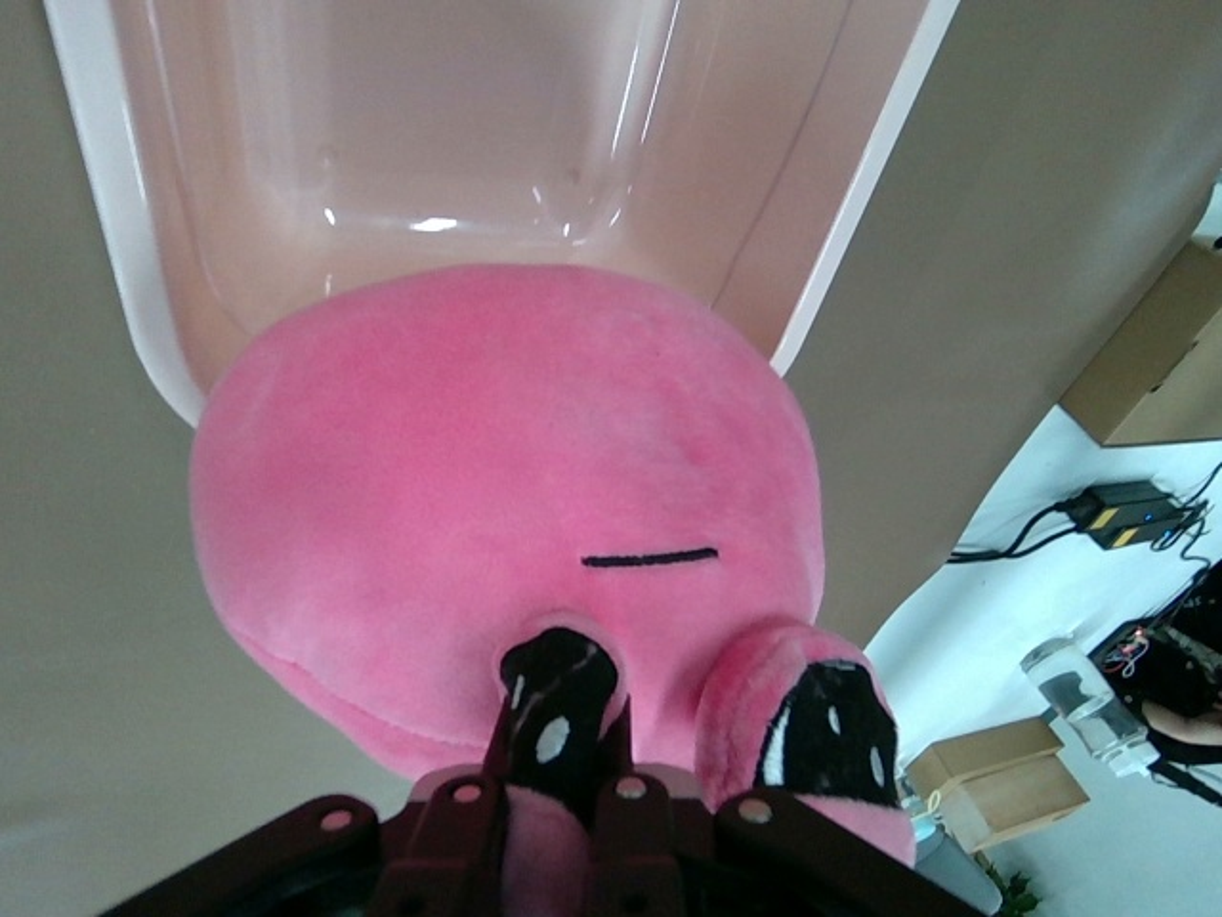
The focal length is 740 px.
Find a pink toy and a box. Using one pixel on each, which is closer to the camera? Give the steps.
Pink toy: pixel (464, 459), depth ≈ 16.2 cm
Box: pixel (1152, 386), depth ≈ 58.3 cm
Compare the depths: 16.2 < 58.3
Closer: pink toy
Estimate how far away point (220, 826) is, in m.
0.703
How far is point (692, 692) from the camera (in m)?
0.156
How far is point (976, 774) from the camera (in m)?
1.270
